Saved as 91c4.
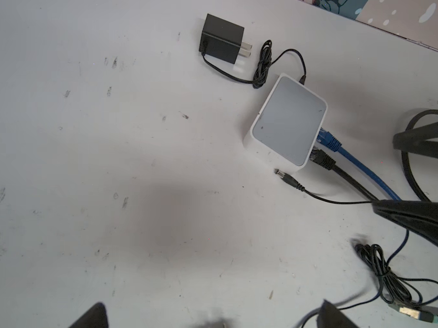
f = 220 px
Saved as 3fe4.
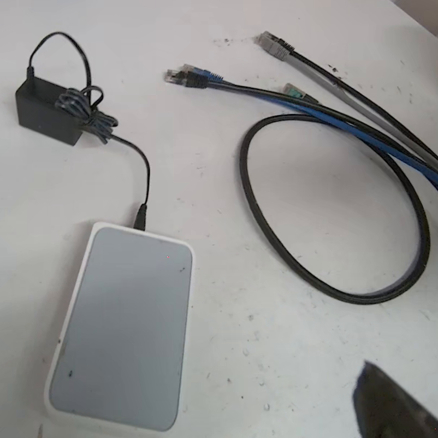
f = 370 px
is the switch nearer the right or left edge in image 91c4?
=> right
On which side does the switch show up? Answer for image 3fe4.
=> left
